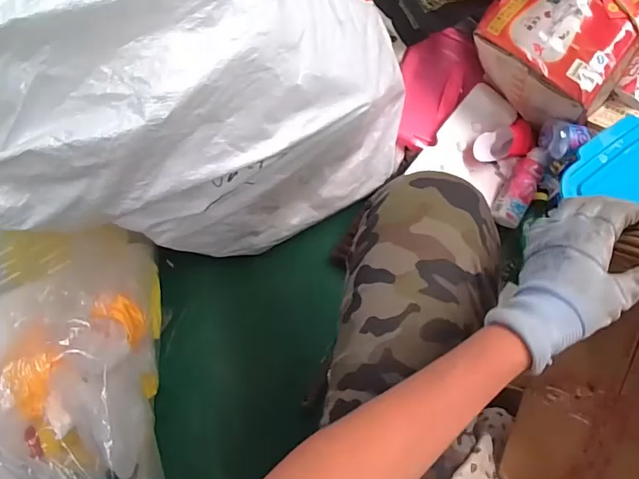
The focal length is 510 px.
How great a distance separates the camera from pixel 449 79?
0.933 meters

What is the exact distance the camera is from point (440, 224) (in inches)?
15.66

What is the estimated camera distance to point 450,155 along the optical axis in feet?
2.813

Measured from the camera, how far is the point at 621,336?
356 millimetres

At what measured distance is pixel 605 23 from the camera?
679mm

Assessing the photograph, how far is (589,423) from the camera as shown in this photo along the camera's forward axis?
0.376 m

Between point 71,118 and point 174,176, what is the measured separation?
0.454ft

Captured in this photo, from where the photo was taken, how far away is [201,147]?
526 mm

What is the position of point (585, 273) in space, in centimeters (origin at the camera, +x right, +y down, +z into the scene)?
(18.1, 2.5, 31.4)

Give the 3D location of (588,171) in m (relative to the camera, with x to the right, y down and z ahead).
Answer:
(0.386, -0.100, 0.657)

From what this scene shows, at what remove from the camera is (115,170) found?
47.7 cm

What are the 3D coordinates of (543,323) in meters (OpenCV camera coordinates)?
(0.149, 0.059, 0.316)

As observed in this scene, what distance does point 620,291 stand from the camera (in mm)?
310
